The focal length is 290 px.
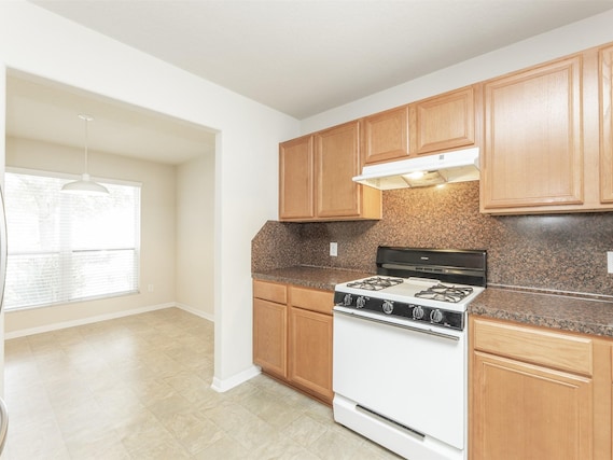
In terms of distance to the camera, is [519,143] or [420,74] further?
[420,74]

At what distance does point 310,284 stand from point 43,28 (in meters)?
2.18

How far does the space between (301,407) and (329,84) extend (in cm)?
256

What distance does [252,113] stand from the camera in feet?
8.78

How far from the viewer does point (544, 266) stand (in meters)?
1.76

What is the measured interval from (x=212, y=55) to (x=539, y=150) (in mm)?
2113

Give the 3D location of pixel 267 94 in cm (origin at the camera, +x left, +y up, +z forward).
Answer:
(34, 120, 257)

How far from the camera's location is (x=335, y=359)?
6.50ft

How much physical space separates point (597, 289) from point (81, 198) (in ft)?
18.3

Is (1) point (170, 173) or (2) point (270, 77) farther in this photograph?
(1) point (170, 173)

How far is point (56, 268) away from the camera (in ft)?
13.2

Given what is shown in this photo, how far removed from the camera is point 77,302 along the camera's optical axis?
4.13 metres

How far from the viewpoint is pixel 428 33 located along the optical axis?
5.76 feet

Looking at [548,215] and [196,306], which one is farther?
[196,306]

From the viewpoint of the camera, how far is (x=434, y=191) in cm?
222

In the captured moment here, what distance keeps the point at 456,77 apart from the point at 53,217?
5.00 metres

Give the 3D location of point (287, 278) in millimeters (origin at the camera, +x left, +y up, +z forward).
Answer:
(158, -397, 2366)

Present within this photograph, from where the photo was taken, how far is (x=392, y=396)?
170 centimetres

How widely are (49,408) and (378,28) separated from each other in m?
3.49

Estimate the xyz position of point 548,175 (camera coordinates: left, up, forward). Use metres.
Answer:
(-1.29, 0.29, 1.52)

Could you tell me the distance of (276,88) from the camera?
2467 mm

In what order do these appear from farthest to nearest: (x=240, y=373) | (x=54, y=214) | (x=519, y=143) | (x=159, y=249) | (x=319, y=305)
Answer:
1. (x=159, y=249)
2. (x=54, y=214)
3. (x=240, y=373)
4. (x=319, y=305)
5. (x=519, y=143)

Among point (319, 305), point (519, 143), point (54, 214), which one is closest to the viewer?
point (519, 143)
